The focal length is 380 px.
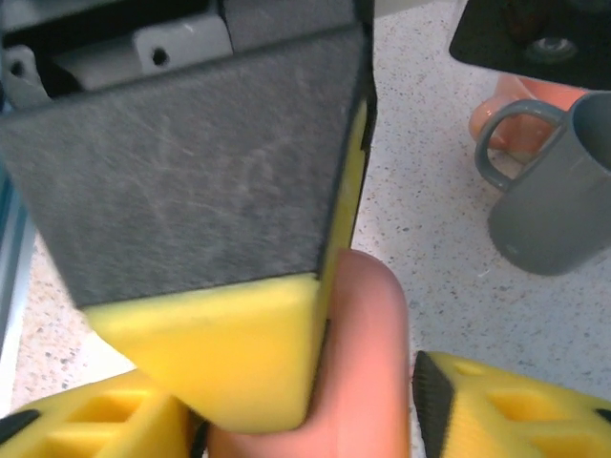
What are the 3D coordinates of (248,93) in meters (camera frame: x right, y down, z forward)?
(-0.008, -0.019, 0.050)

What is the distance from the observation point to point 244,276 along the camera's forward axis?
50 millimetres

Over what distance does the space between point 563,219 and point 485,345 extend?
0.10 meters

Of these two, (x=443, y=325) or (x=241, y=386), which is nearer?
(x=241, y=386)

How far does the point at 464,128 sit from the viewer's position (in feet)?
1.19

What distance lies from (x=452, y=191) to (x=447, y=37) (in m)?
0.23

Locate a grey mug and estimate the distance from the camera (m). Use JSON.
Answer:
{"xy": [558, 191], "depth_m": 0.225}

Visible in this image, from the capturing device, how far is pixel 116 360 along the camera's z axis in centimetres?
25.3

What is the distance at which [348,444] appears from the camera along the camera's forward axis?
7.0 centimetres

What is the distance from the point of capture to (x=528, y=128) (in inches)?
11.34

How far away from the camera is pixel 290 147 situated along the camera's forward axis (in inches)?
1.92

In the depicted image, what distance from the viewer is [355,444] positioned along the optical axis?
2.75 inches

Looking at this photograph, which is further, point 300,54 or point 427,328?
point 427,328

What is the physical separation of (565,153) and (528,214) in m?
0.05

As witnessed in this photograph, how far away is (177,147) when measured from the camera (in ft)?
0.17

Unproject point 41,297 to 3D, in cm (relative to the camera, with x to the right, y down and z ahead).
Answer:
(-19.7, 4.8, 27.4)

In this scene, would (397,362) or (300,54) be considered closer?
(300,54)

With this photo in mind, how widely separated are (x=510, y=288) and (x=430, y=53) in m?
0.28
